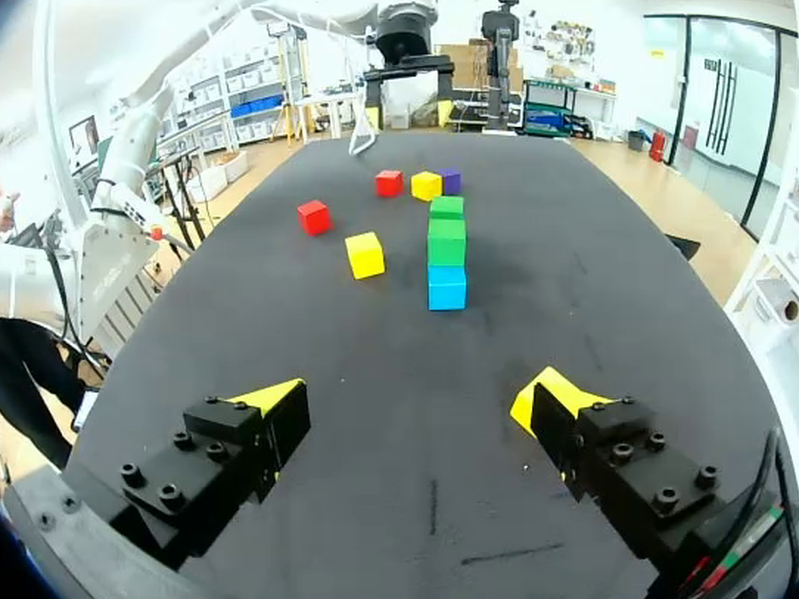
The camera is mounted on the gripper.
If the green cube at x=445, y=233 is pushed straight away from the red cube at x=314, y=213, which way does the green cube at x=445, y=233 slide in the image, right or left?
1: right 2: left
=> 1: right
Turned a quarter turn counterclockwise, would the red cube at x=314, y=213 sit above the green cube at x=445, y=233 in the picture?
1: no 2: yes
=> 1: no
